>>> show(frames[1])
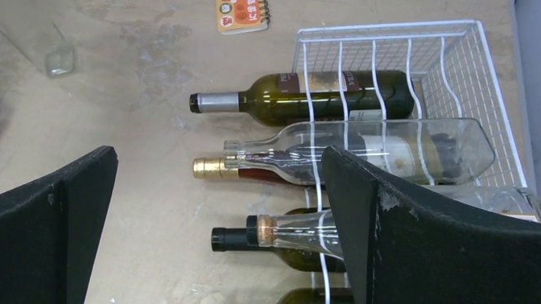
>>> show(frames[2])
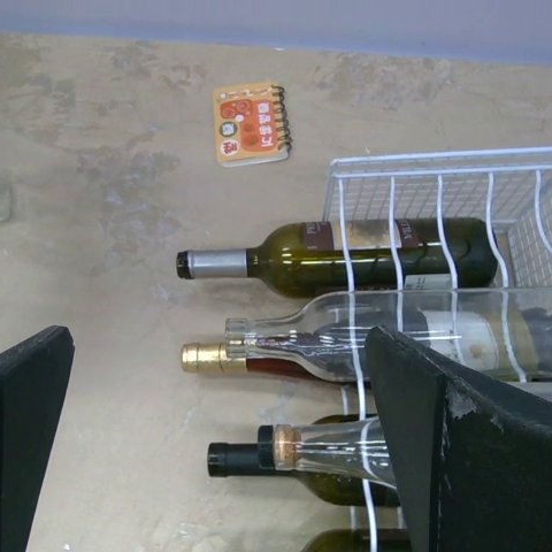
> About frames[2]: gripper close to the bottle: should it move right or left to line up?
right
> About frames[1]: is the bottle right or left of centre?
right
